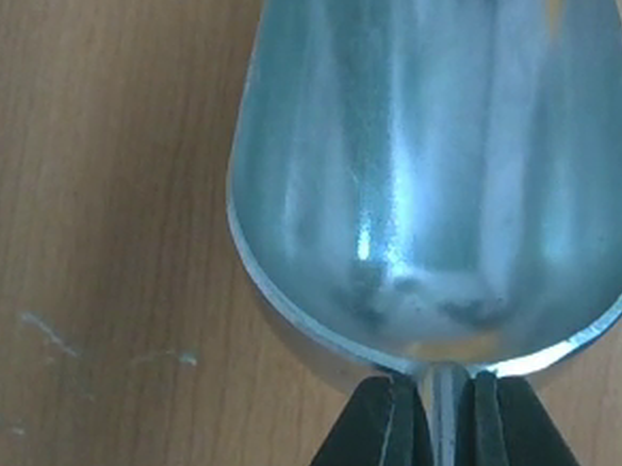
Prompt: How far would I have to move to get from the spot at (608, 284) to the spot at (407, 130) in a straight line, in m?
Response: 0.036 m

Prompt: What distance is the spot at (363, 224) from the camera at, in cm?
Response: 11.7 cm

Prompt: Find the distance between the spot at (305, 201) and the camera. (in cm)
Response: 11.7 cm

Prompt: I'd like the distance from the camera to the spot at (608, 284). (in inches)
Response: 4.1 in

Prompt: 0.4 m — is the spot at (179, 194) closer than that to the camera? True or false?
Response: True

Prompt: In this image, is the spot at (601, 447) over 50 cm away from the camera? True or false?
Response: False

